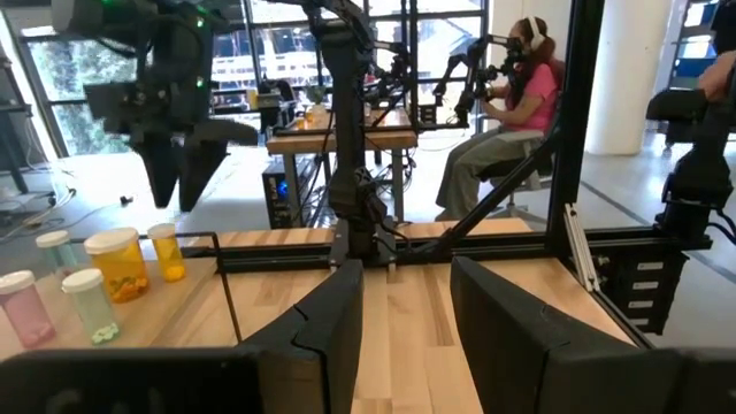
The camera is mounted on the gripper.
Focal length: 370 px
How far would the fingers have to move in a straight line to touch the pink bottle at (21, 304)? The gap is 36.7 centimeters.
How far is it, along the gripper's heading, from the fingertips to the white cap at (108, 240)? Around 22.9 centimeters forward.
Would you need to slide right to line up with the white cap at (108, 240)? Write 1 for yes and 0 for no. 0
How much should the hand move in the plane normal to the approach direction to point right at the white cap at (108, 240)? Move 26.7 centimeters left and 9.5 centimeters down.
